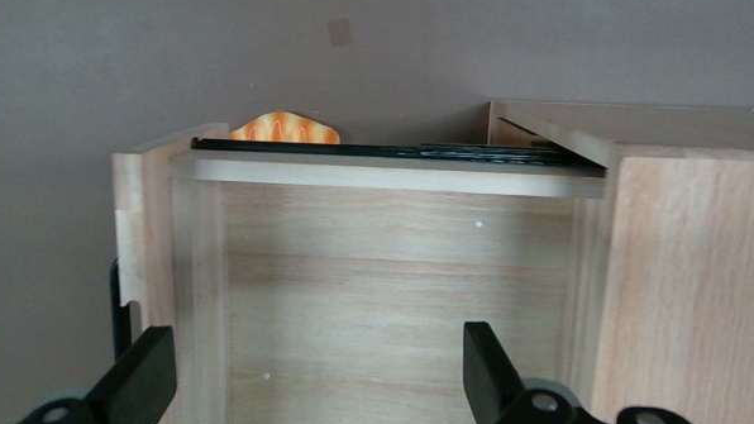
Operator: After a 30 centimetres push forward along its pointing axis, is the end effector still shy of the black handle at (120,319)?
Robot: Nope
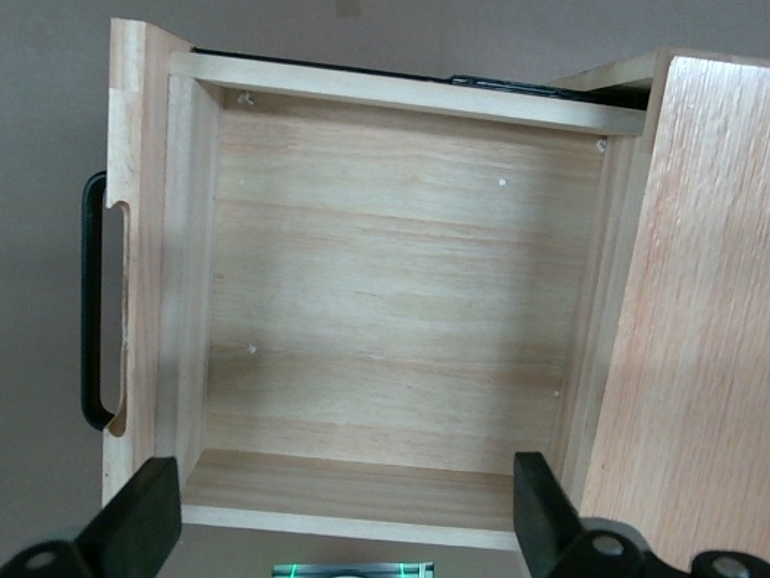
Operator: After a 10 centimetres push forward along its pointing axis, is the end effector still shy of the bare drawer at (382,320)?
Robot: Yep
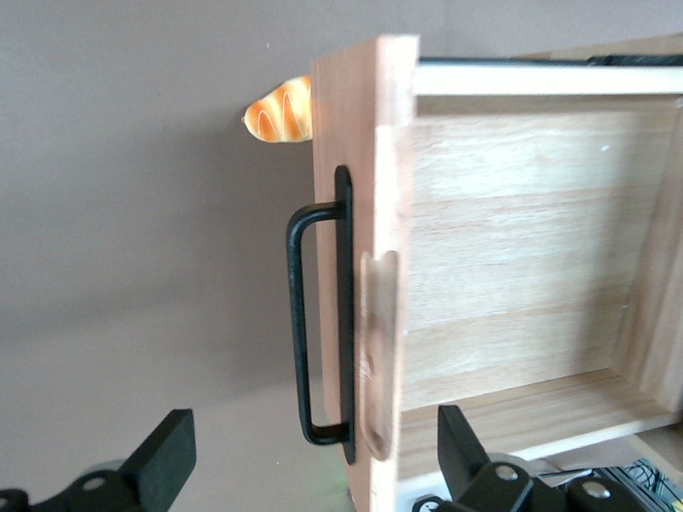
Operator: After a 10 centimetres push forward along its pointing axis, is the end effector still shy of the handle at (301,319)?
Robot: Nope
